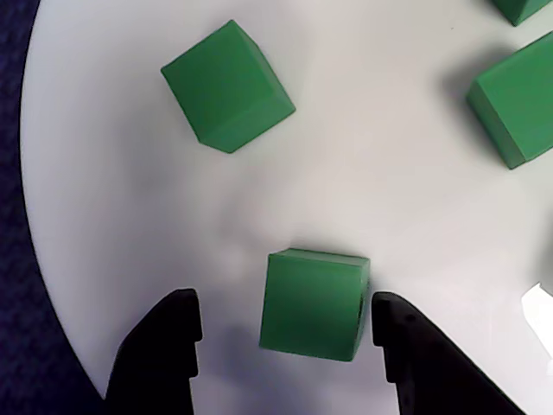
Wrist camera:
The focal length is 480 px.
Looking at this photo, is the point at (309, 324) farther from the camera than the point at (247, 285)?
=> no
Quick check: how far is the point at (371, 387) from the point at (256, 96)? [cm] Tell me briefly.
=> Roughly 7.8 cm.
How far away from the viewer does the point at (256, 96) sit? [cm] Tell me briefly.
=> I'd estimate 9.8 cm.
